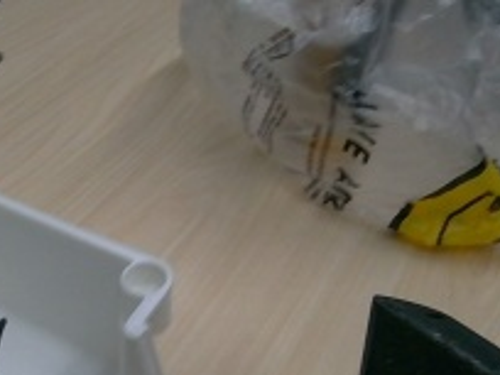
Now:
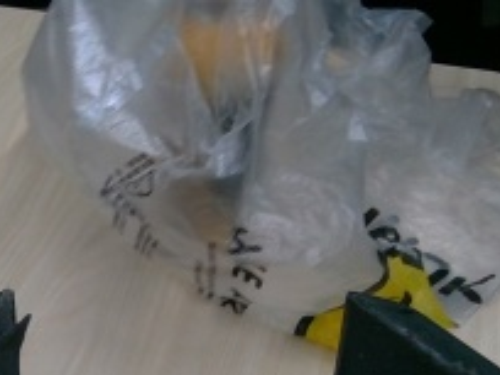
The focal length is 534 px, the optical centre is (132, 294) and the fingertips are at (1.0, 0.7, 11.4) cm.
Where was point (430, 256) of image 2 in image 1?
out of view
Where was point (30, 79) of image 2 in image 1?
out of view
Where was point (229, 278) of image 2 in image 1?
[339, 154]
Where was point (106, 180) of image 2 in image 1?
[250, 52]
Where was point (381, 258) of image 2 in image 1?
[480, 150]
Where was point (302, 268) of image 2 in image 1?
[411, 132]
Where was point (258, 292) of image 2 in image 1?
[364, 170]
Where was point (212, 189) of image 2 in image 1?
[341, 51]
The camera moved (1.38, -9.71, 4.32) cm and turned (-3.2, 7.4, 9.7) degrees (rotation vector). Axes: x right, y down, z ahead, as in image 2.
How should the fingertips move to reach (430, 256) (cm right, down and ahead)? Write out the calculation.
In image 1: out of view, so can't triangulate
Depth ≈ 27.3 cm
Right of the camera = (x - centre x) × depth / focal length = (430 - 132) × 27.3 / 534 = 15.2 cm
Down from the camera = (y - centre y) × depth / focal length = (256 - 294) × 27.3 / 534 = -1.9 cm
Offset = (right, down, depth) - fingertips = (15.2, -1.9, 27.3) - (1.0, 0.7, 11.4) = (14.2, -2.6, 15.9) cm
If I closed now, would that point be between the fingertips? no
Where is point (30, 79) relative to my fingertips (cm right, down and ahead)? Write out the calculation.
In image 1: out of view, so can't triangulate
Depth ≈ 23.8 cm
Right of the camera = (x - centre x) × depth / focal length = (30 - 132) × 23.8 / 534 = -4.5 cm
Down from the camera = (y - centre y) × depth / focal length = (79 - 294) × 23.8 / 534 = -9.6 cm
Offset = (right, down, depth) - fingertips = (-4.5, -9.6, 23.8) - (1.0, 0.7, 11.4) = (-5.5, -10.3, 12.4) cm
If I closed now, would that point be between the fingertips? no
